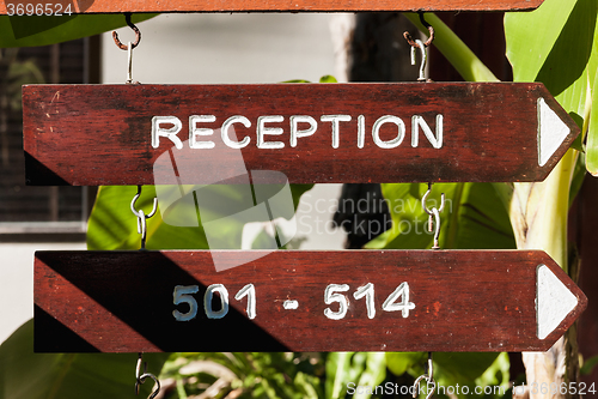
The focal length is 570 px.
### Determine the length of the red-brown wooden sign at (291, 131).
0.574 metres

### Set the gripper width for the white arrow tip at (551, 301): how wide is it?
0.043 metres

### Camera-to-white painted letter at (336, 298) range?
0.594 metres

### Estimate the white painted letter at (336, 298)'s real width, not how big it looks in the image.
0.025 metres

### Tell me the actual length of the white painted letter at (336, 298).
0.036 metres

